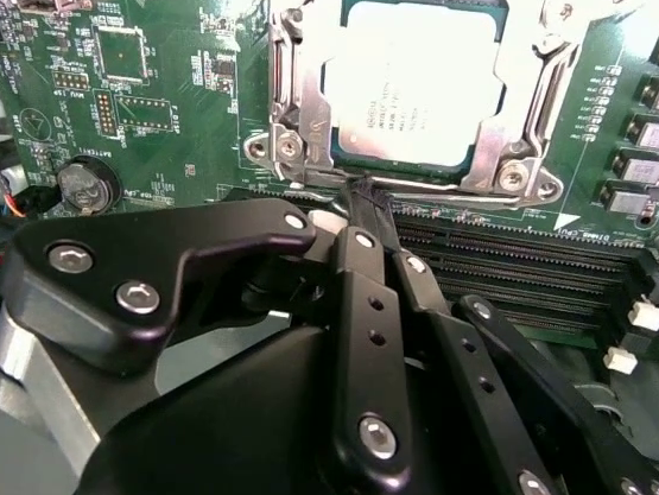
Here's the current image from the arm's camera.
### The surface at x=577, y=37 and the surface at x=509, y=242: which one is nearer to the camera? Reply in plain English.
It looks like the surface at x=577, y=37 is nearer.

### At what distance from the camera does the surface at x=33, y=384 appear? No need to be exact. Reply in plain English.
The camera is 7 cm from the surface at x=33, y=384.

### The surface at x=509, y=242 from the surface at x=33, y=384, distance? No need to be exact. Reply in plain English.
Looks like 14 cm.

